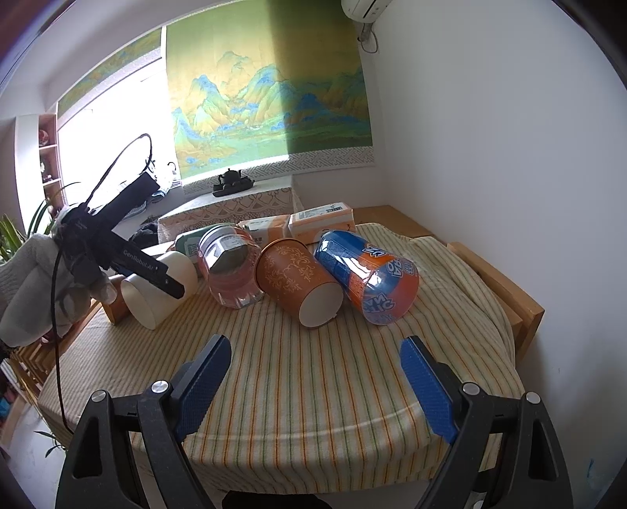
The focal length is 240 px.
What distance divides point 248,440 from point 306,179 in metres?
1.743

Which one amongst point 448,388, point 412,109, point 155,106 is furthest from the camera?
point 155,106

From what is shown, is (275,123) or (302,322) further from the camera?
(275,123)

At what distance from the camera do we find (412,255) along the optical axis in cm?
34.6

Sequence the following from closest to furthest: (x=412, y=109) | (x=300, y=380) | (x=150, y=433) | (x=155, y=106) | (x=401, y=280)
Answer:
(x=150, y=433)
(x=300, y=380)
(x=401, y=280)
(x=412, y=109)
(x=155, y=106)

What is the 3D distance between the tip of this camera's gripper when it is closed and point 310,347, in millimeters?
94

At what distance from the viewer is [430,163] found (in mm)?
1070

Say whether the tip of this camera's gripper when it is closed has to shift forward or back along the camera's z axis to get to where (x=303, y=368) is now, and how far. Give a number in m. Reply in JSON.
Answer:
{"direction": "forward", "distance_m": 0.065}

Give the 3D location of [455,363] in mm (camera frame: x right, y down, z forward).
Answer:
(115, 75, 163)

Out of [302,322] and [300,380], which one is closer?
[300,380]

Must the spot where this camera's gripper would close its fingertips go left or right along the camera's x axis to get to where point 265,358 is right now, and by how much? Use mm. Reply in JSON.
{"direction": "left", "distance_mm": 47}

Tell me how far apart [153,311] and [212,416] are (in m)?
0.154

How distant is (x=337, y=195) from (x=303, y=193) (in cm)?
26.1

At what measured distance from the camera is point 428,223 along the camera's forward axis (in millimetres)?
1256

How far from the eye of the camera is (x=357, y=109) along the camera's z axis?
145.5 cm

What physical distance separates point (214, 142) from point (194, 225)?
2.760ft

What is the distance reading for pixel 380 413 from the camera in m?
0.145

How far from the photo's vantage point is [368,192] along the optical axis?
1.767 metres

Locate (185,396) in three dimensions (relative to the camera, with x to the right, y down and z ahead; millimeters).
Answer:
(-43, 41, 64)

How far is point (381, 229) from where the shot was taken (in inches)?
17.40

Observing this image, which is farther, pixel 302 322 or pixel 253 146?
pixel 253 146

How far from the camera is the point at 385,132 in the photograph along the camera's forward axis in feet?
4.925

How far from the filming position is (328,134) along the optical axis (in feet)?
5.048

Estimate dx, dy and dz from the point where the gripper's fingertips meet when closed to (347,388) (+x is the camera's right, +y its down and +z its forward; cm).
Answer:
(2.4, 5.4, 4.1)

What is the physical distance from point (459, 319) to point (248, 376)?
8.16 inches

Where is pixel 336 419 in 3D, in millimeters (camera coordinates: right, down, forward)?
(16, 105, 147)

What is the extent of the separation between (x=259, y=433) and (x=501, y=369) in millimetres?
194
